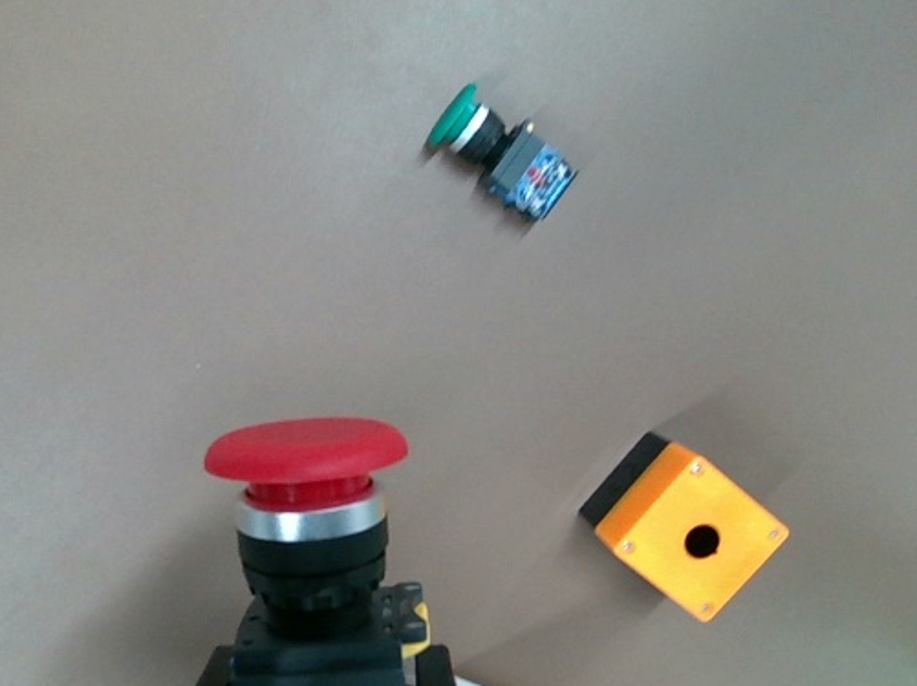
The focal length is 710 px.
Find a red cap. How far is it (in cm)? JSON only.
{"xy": [308, 450], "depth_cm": 13.4}
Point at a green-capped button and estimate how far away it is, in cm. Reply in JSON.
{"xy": [491, 136], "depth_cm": 38.3}
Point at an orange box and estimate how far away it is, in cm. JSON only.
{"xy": [687, 524], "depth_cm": 39.9}
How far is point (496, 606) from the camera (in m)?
0.47
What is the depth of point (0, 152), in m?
0.39
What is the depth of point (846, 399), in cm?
45.4
